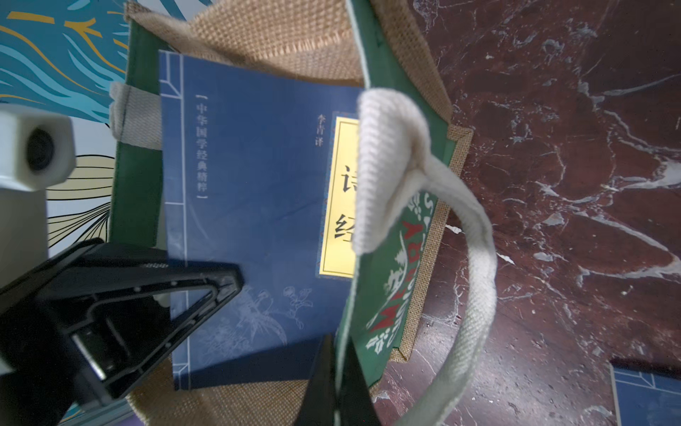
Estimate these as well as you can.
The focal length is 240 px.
(1) Is the spot at column 354, row 391 further away from the camera than the spot at column 266, row 338?
Solution: no
(2) what depth is the spot at column 174, row 360 at
I need it in centimetres.
Solution: around 14.8 centimetres
(3) Depth to the spot at column 558, row 257, please. I need it in centimetres.
Solution: around 20.9 centimetres
